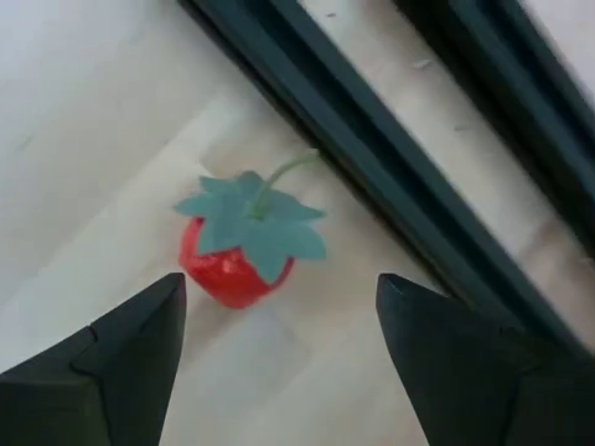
If you had to nudge the black frame rail near (481,35) out of the gripper's reach, which direction, left or right, in the camera frame would you nudge it?
Answer:
right
Looking through the back of a transparency of this image, is the strawberry near (247,237) on the left or right of the black frame rail near (481,35)?
Answer:
right
If this photo were turned upside down, which would then appear higher in it: the black frame rail near (481,35) or the strawberry near (247,237)?
Answer:
the strawberry
